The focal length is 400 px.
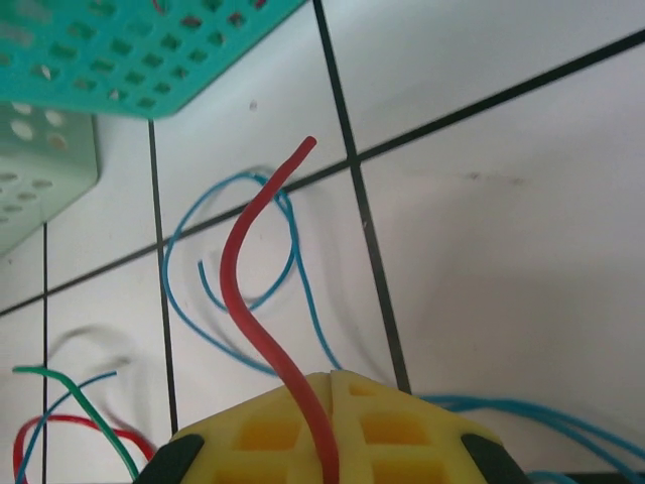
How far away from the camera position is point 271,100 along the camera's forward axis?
158mm

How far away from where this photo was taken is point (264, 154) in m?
0.16

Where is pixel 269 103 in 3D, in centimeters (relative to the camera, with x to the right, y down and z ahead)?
(-2.1, -5.7, 15.9)

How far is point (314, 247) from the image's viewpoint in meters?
0.14

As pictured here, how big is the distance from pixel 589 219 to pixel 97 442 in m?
0.21

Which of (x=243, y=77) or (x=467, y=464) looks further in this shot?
(x=243, y=77)

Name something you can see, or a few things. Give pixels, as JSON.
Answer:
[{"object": "thin blue cable", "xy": [165, 271]}, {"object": "red cable", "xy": [232, 270]}]

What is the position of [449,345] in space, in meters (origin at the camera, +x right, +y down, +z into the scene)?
(0.036, 0.028, 0.112)

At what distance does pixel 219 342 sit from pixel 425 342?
0.265 feet

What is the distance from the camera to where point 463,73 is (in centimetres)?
12.1

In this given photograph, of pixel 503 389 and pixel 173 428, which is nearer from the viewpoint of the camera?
pixel 503 389

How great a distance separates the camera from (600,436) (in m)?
0.09

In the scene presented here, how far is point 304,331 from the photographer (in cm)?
13.6

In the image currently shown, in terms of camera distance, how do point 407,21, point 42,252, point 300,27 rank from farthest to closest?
point 42,252, point 300,27, point 407,21

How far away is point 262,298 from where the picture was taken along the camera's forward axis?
0.14 meters

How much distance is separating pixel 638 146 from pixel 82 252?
23.8 centimetres

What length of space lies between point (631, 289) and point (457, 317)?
1.61 inches

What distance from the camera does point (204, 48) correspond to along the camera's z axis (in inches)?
5.91
